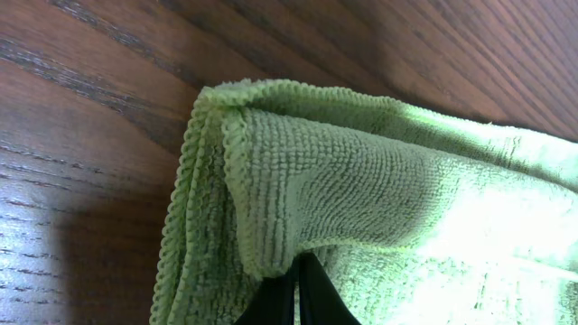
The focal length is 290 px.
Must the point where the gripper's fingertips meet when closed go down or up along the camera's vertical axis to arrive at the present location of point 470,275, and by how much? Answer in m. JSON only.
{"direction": "down", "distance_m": 0.021}

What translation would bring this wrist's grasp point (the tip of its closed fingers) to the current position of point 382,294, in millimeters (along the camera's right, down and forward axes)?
(37, 18, 20)

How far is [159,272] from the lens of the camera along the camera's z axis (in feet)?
0.259

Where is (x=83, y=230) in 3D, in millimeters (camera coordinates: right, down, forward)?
(-51, 17, 72)

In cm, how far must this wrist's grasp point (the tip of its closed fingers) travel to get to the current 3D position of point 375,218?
3.3

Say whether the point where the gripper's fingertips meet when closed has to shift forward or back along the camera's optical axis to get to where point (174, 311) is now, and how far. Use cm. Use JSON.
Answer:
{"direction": "back", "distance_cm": 1.7}

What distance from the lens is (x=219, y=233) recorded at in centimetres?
8.1

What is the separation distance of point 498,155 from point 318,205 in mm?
110

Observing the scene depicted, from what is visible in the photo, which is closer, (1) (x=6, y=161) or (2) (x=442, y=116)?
(1) (x=6, y=161)

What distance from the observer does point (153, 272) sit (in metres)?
0.080

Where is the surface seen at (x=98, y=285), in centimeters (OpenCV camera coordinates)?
(-5.0, 3.2, 7.5)

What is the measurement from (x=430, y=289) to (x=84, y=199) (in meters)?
0.133

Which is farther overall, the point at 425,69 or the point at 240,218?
the point at 425,69

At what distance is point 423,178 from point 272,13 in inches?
2.82

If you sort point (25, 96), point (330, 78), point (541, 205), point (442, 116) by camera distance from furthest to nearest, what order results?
point (541, 205), point (442, 116), point (330, 78), point (25, 96)

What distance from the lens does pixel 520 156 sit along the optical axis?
14.9cm

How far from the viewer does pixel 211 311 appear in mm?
83

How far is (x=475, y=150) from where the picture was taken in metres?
0.133

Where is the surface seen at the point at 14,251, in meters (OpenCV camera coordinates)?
(-0.063, 0.020, 0.066)

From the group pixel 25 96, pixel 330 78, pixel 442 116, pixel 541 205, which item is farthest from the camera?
pixel 541 205

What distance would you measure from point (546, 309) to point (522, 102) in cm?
13.0

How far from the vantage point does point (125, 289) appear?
7.8 centimetres

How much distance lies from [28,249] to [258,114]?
0.205ft

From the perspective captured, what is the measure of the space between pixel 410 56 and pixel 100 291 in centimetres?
12.7

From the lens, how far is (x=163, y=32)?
7.4cm

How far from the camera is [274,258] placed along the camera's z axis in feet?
0.253

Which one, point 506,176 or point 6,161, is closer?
point 6,161
